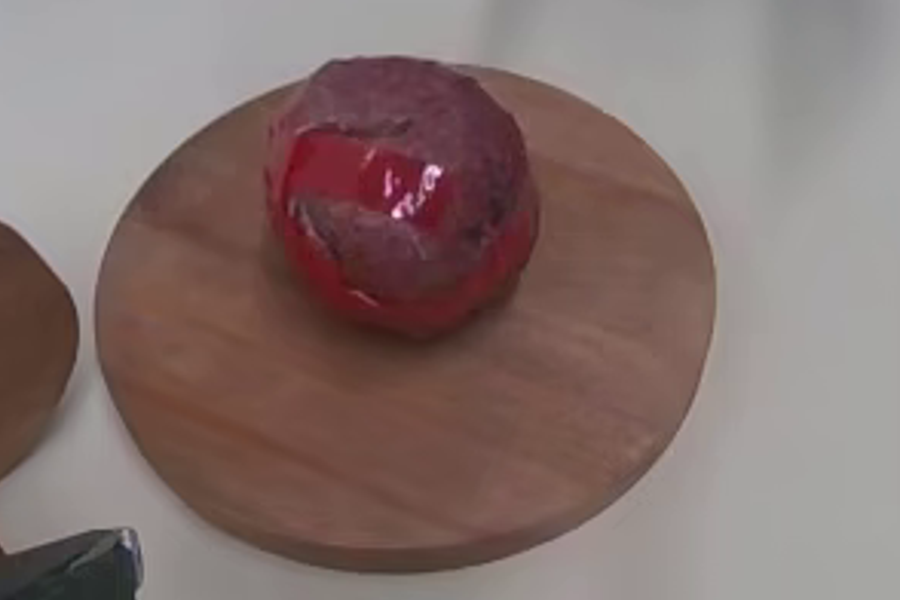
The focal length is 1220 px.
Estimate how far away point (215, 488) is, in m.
0.25
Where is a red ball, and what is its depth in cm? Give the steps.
Location: (399, 166)
Edges: (402, 59), (402, 332)
Apparent span = 332 - 59 = 273 px
Actual span ≈ 5.3 cm
Depth = focal length × actual span / apparent span = 1220 × 5.3 / 273 = 23.7 cm
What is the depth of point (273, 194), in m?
0.24
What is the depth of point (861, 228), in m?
0.30
